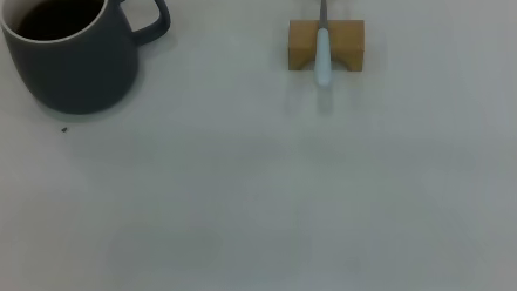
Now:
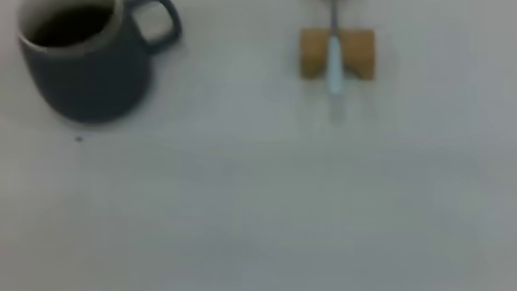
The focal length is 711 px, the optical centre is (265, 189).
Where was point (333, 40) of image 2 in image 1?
[322, 32]
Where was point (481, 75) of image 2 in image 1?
[469, 68]
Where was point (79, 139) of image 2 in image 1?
[64, 129]
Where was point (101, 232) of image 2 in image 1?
[87, 224]
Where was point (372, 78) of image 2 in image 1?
[360, 69]
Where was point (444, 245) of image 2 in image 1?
[432, 237]
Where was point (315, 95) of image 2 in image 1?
[303, 87]
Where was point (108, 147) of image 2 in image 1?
[95, 138]
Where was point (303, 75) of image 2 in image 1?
[290, 67]
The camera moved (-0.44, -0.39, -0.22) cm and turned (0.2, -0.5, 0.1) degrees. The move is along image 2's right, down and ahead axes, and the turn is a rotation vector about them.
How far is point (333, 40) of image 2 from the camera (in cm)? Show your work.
Same point in image 1: (322, 32)
Lens distortion: small
Corrected for the turn = (322, 32) rotated by (-0.2, 0.5, -0.1) degrees = (328, 34)
Parallax in y = 34 - 40 = -6 px, too small to triangulate
Depth by eye: about 57.6 cm
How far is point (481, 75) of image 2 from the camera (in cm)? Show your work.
Same point in image 1: (469, 68)
Lens distortion: small
Corrected for the turn = (469, 68) rotated by (-0.2, 0.5, -0.1) degrees = (475, 70)
Parallax in x = 475 - 481 = -6 px, too small to triangulate
Depth by eye: about 59.4 cm
